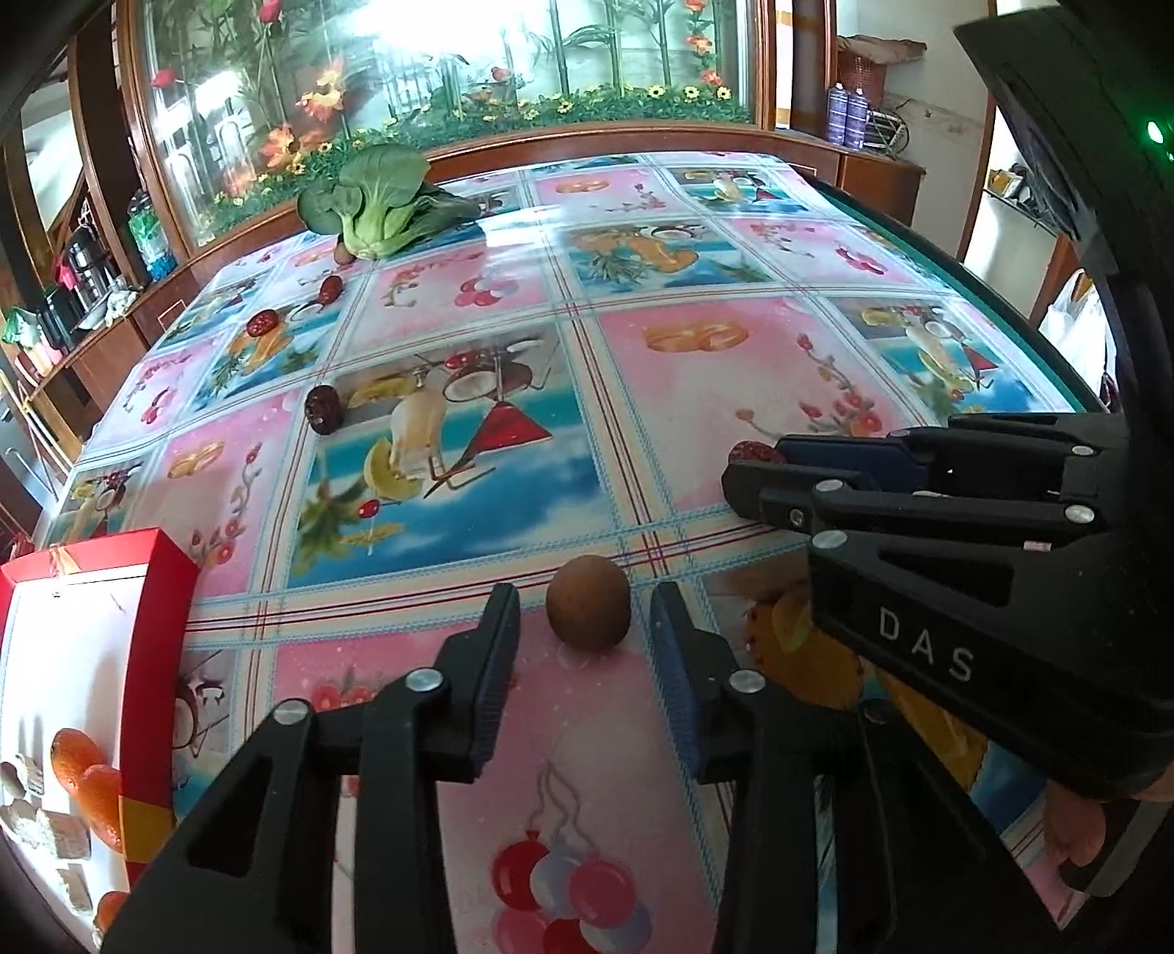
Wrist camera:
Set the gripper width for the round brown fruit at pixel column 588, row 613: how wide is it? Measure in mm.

22 millimetres

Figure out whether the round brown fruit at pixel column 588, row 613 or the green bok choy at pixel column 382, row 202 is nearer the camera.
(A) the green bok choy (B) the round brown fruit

(B)

